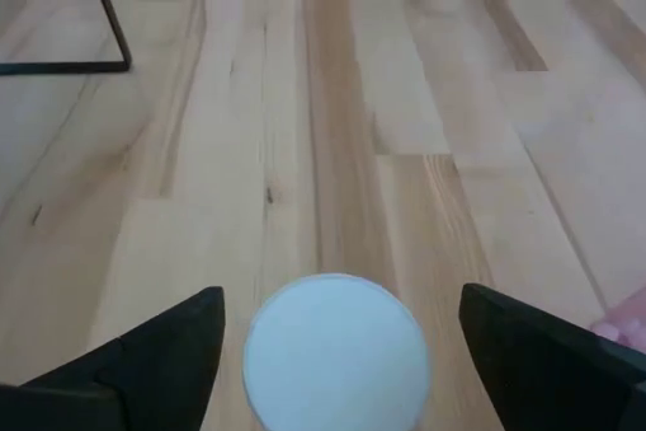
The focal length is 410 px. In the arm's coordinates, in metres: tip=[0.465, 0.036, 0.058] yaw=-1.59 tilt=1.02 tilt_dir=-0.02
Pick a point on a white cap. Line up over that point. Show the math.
White cap: pixel (336, 362)
Spot straight below the gripper: (342, 304)
Error right in the image ≈ -0.003 m
Error up in the image ≈ -0.017 m
Image right, in the arm's axes = (cos(yaw), sin(yaw)) = (cos(-1.59), sin(-1.59)) = (-0.019, -1.000)
Image up, in the arm's axes = (-sin(yaw), cos(yaw)) = (1.000, -0.019)
Move = error right * image right + error up * image up = -0.003 * (-0.019, -1.000) + (-0.017) * (1.000, -0.019) = (-0.017, 0.003) m
New position = tip + move = (0.465, 0.036) + (-0.017, 0.003) = (0.448, 0.039) m
Length of the move = sqrt((-0.017)^2 + 0.003^2) = 0.017 m
Already lined up (within 0.02 m)? 0.017 < 0.02, so yes
